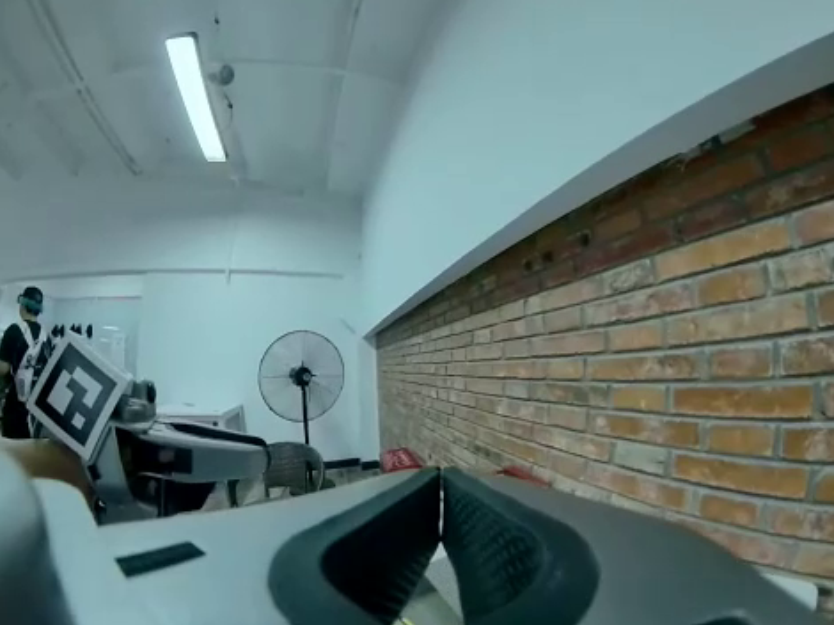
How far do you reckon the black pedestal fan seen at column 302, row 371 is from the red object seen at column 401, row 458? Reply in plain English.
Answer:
Measured in 3D, the distance from the black pedestal fan seen at column 302, row 371 to the red object seen at column 401, row 458 is 118.6cm.
